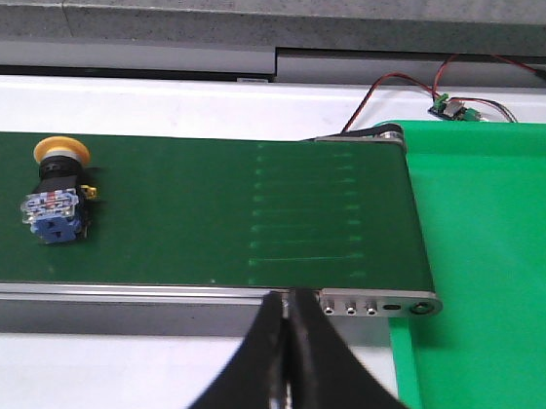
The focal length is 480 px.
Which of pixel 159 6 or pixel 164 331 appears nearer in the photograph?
pixel 164 331

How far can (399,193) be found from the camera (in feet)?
1.211

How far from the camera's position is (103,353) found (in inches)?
14.05

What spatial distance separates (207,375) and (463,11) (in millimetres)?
447

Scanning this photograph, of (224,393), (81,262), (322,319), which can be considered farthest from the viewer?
(81,262)

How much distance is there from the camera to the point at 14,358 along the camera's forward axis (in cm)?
35.3

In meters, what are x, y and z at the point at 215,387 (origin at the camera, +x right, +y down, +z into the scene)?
(-0.009, 0.028, 0.075)

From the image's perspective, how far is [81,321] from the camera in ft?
1.182

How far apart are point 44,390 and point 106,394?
0.141 feet

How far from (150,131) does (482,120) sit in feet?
1.197

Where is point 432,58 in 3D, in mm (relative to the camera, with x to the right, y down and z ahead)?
(185, -169, 553)

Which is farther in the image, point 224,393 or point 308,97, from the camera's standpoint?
point 308,97

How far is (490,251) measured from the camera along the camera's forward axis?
41.2 cm

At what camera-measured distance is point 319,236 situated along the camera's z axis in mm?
343

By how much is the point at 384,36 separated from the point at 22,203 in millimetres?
386

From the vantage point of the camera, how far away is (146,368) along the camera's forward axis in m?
0.349

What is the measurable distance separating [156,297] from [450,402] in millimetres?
210

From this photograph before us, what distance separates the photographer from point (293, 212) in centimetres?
35.8

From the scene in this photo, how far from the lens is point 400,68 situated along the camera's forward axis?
0.564 metres

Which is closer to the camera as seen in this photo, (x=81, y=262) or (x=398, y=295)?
(x=398, y=295)

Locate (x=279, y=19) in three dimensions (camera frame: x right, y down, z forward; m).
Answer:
(0.007, -0.196, 0.508)

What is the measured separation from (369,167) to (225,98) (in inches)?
9.35

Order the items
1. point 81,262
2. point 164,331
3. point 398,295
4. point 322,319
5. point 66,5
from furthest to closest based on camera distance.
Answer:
point 66,5 > point 164,331 > point 81,262 > point 398,295 > point 322,319
